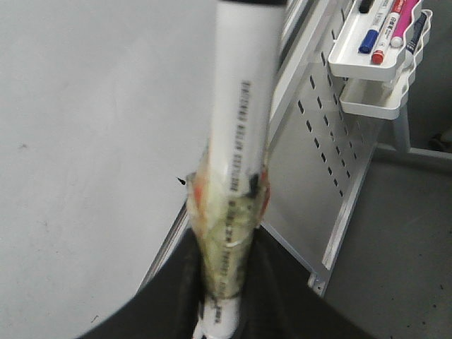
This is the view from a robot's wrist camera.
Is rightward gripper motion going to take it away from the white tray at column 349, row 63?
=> No.
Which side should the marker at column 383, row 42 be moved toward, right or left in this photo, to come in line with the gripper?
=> Left.
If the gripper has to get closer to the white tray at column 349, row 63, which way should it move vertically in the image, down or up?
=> Up.
